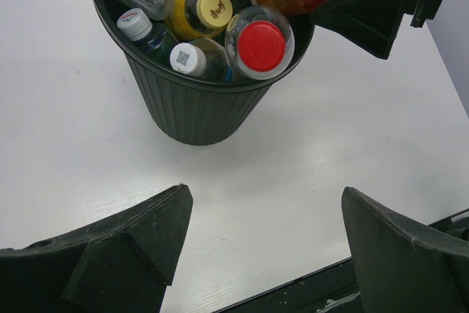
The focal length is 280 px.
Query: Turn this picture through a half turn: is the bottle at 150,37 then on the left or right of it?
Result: right
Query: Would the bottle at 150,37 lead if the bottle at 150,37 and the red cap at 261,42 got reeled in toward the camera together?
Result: no
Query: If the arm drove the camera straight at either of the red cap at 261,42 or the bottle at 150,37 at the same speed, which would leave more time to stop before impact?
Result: the bottle
